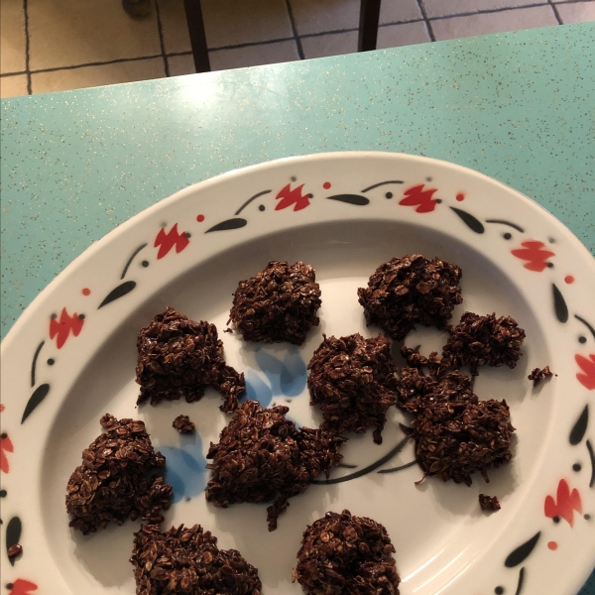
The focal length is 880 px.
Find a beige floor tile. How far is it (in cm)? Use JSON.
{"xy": [97, 75], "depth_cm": 191.4}
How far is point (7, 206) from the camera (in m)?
1.18
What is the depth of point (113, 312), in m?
1.08
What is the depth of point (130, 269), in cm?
109.0
